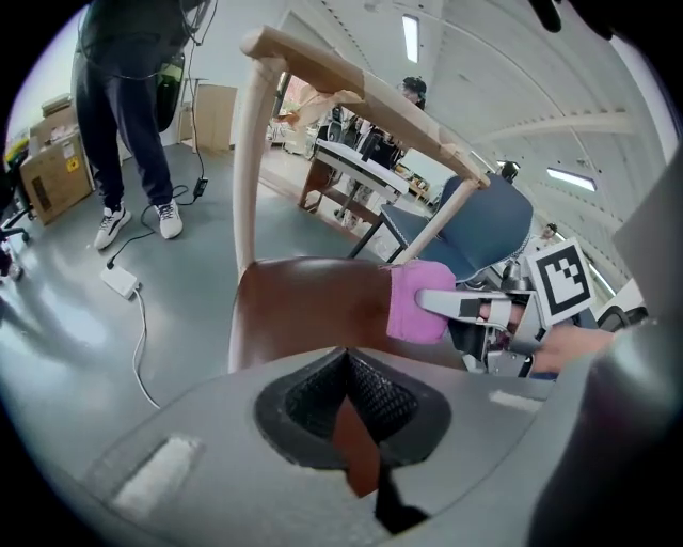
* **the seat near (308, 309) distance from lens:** 8.4 inches
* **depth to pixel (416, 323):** 7.3 inches
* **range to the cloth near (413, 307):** 7.5 inches
